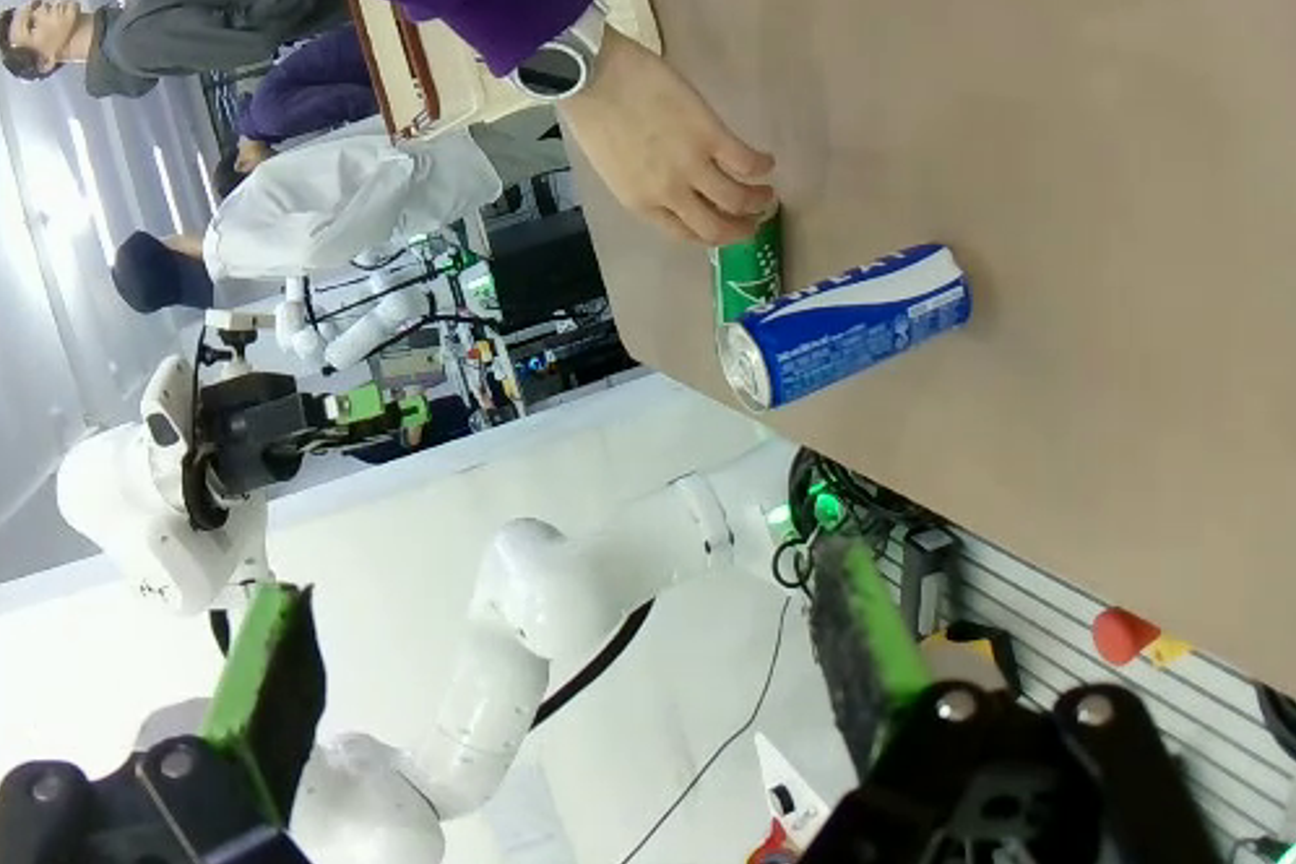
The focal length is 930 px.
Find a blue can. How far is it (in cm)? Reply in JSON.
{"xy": [841, 326], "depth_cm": 46.0}
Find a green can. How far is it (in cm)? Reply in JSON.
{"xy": [742, 266], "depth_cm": 66.4}
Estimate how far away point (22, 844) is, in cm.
7.8
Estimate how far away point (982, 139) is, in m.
0.428
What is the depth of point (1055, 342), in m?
0.419
